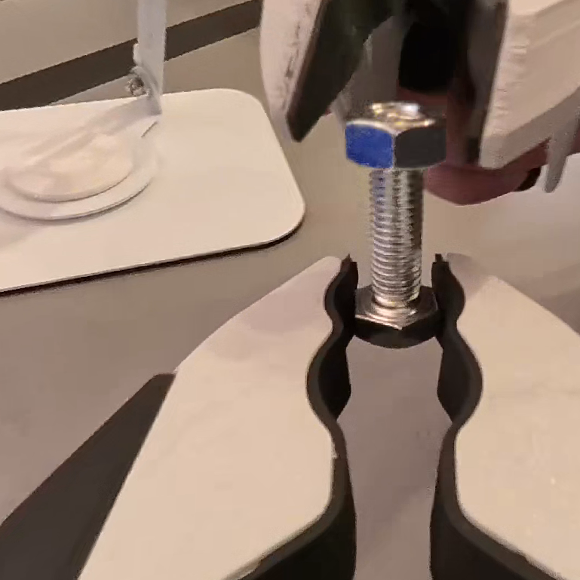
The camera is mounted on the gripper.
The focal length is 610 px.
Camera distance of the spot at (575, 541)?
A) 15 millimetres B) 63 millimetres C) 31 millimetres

B) 63 millimetres

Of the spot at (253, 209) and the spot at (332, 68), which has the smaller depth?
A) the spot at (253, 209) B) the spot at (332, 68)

B) the spot at (332, 68)

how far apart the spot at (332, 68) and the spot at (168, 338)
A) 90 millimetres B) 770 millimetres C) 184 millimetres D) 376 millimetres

C) 184 millimetres

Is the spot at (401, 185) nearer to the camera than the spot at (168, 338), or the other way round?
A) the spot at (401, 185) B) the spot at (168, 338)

A) the spot at (401, 185)

